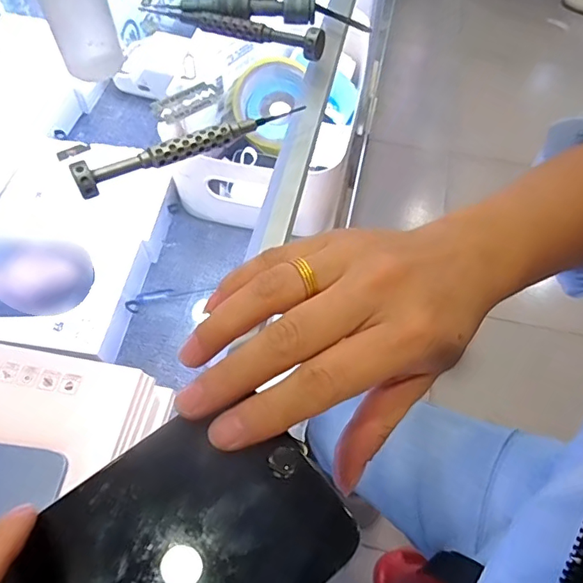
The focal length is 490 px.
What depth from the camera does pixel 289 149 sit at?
27.9 centimetres

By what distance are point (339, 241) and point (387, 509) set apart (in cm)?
46.5

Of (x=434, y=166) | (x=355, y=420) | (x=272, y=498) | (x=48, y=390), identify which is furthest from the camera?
(x=434, y=166)

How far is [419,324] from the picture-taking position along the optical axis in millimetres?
175

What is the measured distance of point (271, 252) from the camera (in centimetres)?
20.6

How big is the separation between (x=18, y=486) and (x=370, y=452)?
0.29 meters

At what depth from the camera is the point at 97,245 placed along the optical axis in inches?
20.22

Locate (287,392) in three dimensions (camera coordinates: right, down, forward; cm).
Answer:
(-0.1, 3.5, 17.0)

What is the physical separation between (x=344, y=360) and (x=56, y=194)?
497mm

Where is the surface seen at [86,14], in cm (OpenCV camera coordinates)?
(-11.1, -15.0, 26.4)

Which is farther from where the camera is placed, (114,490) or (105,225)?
(105,225)

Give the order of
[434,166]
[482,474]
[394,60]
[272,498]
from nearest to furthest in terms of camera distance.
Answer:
[272,498]
[482,474]
[434,166]
[394,60]

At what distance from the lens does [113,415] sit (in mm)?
387

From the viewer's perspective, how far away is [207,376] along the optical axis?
177 millimetres

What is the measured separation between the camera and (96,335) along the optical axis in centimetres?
45.7

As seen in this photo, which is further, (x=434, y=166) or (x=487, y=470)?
(x=434, y=166)

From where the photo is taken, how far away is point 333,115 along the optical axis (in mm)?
632

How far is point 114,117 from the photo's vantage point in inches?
26.38

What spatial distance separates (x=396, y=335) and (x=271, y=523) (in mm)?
76

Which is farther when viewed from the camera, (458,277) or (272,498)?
(458,277)

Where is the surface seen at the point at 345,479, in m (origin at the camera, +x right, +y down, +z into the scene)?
(0.021, 0.072, 0.188)

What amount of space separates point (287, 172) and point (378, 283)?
117 mm

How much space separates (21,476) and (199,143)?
0.28 m
